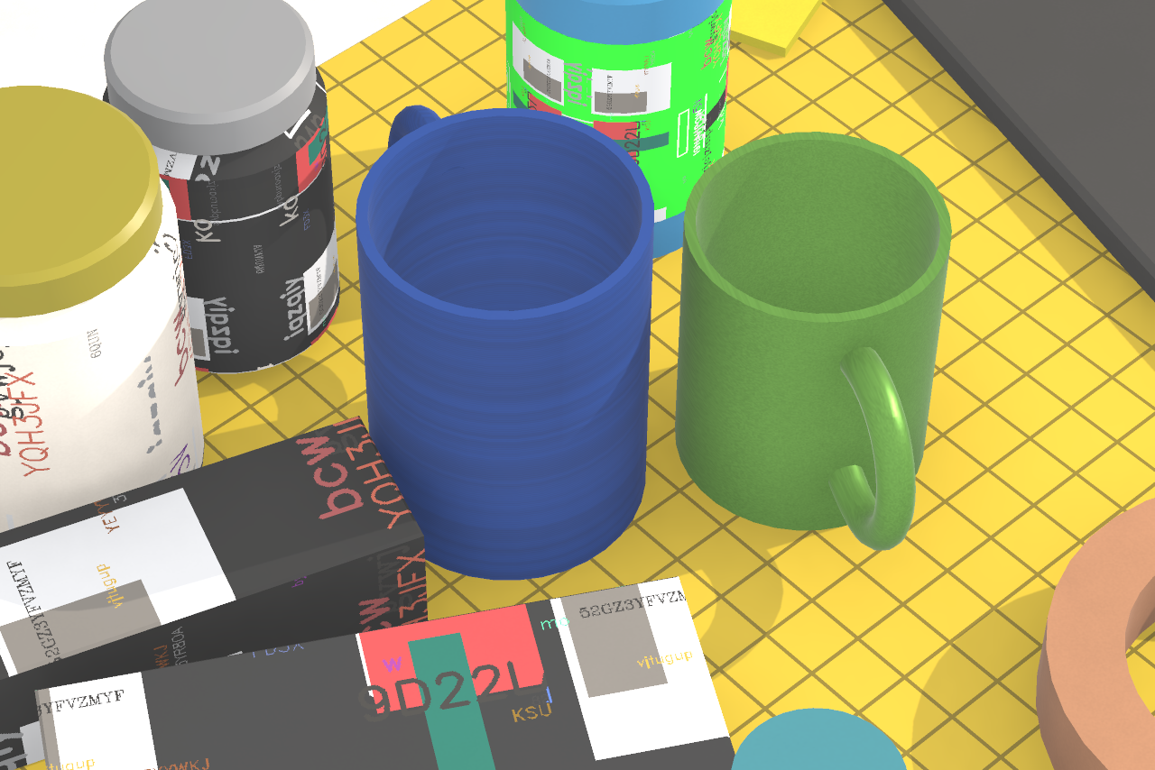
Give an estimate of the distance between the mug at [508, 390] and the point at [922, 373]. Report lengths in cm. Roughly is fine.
12cm

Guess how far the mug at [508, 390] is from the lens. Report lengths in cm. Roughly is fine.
82cm

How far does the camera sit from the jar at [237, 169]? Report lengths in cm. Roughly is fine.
86cm

